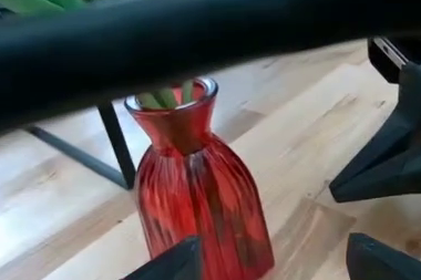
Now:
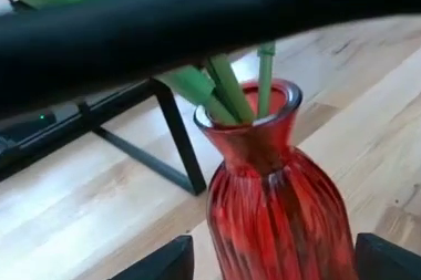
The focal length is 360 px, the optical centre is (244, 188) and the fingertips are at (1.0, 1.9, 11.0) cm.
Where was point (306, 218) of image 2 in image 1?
[222, 197]
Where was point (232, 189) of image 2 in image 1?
[157, 170]
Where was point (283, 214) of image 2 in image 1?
[202, 193]
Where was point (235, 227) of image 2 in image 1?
[160, 206]
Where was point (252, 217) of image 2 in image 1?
[174, 194]
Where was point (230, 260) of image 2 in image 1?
[157, 238]
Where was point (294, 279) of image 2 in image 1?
[213, 255]
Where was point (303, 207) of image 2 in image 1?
[219, 186]
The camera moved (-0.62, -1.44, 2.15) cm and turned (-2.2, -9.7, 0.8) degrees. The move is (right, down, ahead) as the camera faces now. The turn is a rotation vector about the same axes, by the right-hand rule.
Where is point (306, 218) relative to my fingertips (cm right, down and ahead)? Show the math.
Same point in image 1: (222, 197)
Lens distortion: small
With the camera's turn undone = (222, 197) rotated by (2.2, 9.7, -0.8) degrees = (283, 183)
Disparity in y = 183 - 218 = -35 px
Pixels from centre = 183 - 188 = -5 px
Depth = (focal length · move down - pixels from centre · move ahead) / disparity = (360 · (-1.44) - (-5) · 2.15) / (-35) = (-518.4 - (-10.75)) / (-35) = -507.65 / (-35) = 14.5 cm
Right of the camera = (x - centre x) · depth / focal length = (306 - 244) · 14.5 / 360 = 2.5 cm
Down from the camera = (y - centre y) · depth / focal length = (218 - 188) · 14.5 / 360 = 1.2 cm
From the fingertips = (right, down, depth) - fingertips = (2.5, 1.2, 14.5) - (1.0, 1.9, 11.0) = (1.5, -0.7, 3.5) cm
Would the fingertips close on that exact spot? no
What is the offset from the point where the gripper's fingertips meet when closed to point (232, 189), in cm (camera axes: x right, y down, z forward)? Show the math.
Same point in image 1: (157, 170)
Lens distortion: small
With the camera's turn undone = (157, 170) rotated by (2.2, 9.7, -0.8) degrees = (219, 157)
Disparity in y = 157 - 189 = -32 px
Pixels from centre = 157 - 188 = -31 px
Depth = (focal length · move down - pixels from centre · move ahead) / disparity = (360 · (-1.44) - (-31) · 2.15) / (-32) = (-518.4 - (-66.65)) / (-32) = -451.75 / (-32) = 14.1 cm
Right of the camera = (x - centre x) · depth / focal length = (232 - 244) · 14.1 / 360 = -0.5 cm
Down from the camera = (y - centre y) · depth / focal length = (189 - 188) · 14.1 / 360 = 0.0 cm
From the fingertips = (right, down, depth) - fingertips = (-0.5, 0.0, 14.1) - (1.0, 1.9, 11.0) = (-1.5, -1.9, 3.1) cm
Would the fingertips close on that exact spot? no
